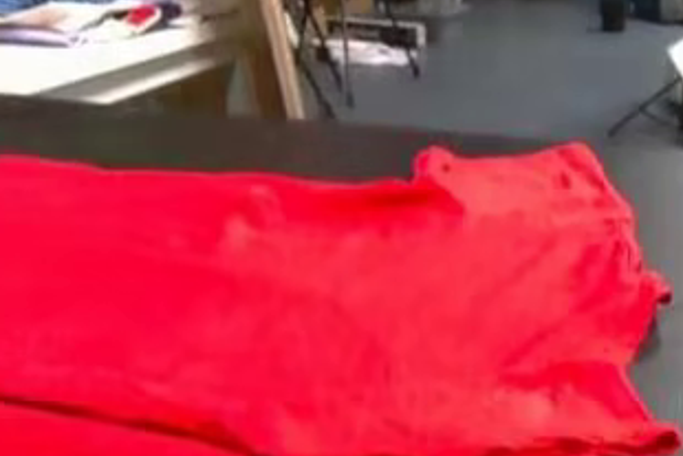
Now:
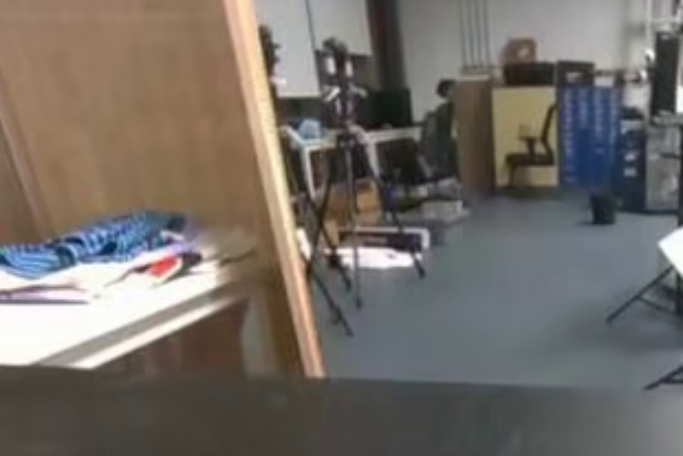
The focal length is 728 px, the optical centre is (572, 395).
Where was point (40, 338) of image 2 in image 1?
[20, 76]
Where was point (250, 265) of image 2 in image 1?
[233, 25]
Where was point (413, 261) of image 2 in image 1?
[407, 58]
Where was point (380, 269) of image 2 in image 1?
[371, 66]
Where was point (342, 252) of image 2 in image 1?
[332, 44]
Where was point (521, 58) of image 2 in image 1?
out of view
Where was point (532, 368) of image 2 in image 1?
hidden
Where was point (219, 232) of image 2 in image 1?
out of view
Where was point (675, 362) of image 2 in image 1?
hidden
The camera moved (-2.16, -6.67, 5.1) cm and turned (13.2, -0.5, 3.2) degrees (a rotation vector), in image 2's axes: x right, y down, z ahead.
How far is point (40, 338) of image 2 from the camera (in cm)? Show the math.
Same point in image 1: (20, 76)
Lens distortion: too large to triangulate
Estimated depth ≈ 84.3 cm
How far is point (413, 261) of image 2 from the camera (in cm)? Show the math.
Same point in image 1: (407, 58)
Lens distortion: small
With the camera's turn undone = (407, 58) rotated by (-13.2, 0.5, -3.2) degrees = (413, 254)
Shift in y = 254 − 261 = -7 px, too small to triangulate
Estimated depth ≈ 468.6 cm
